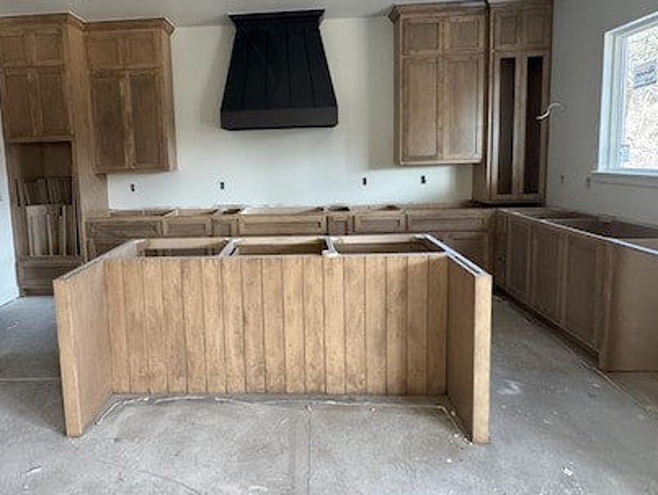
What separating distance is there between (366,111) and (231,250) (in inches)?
109

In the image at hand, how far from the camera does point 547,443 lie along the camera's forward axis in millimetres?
2335

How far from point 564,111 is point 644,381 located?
247cm

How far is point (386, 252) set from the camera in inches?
117

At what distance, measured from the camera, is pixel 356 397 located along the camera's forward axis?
8.62 ft

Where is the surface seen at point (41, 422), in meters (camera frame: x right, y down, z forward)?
(-1.59, 0.95, 2.28)

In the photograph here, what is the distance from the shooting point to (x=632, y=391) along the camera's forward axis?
2836mm

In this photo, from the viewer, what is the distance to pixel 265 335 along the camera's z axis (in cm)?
252

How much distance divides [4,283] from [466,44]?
528cm

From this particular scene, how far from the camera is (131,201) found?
4.78 m

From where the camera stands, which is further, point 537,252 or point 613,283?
point 537,252

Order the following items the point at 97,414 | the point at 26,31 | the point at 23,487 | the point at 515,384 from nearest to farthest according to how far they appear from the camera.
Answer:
1. the point at 23,487
2. the point at 97,414
3. the point at 515,384
4. the point at 26,31

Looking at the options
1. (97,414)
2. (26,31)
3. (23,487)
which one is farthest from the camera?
(26,31)

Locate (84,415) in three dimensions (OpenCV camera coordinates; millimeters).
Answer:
(-1296, 869, 2198)

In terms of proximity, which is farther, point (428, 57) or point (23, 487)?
point (428, 57)

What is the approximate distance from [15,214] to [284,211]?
2.87 m

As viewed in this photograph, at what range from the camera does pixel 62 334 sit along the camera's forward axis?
2.04 metres

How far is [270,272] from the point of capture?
2.43m

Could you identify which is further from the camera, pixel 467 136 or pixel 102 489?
pixel 467 136

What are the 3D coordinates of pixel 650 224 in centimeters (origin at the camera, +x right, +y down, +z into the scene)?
(226, -20, 339)

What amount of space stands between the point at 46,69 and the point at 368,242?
3.65m

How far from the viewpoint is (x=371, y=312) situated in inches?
100

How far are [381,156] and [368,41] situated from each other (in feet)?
4.16
